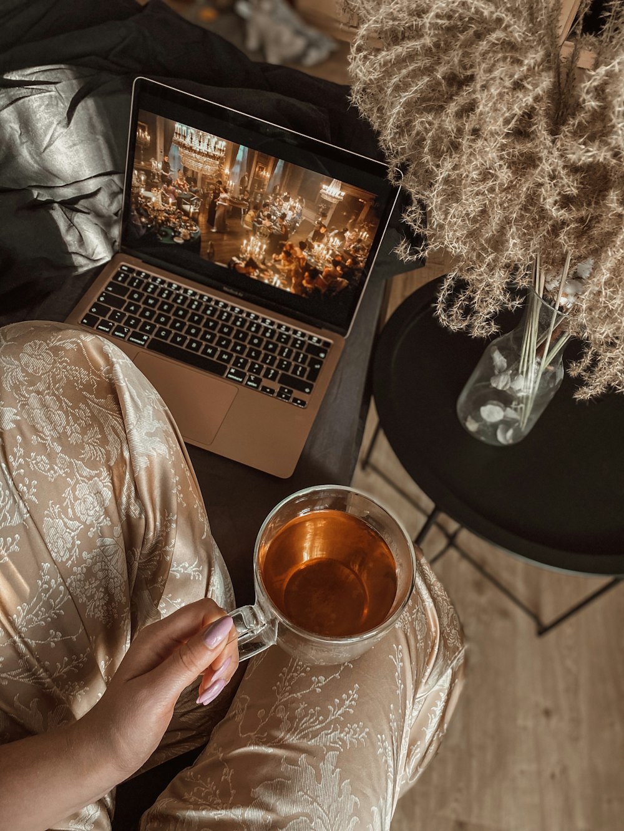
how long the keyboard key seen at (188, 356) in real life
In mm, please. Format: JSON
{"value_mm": 83}
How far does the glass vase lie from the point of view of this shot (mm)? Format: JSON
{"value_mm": 778}
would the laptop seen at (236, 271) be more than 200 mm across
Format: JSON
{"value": true}
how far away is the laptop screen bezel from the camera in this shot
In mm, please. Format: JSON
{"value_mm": 792}
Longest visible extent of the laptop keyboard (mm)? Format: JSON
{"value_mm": 241}
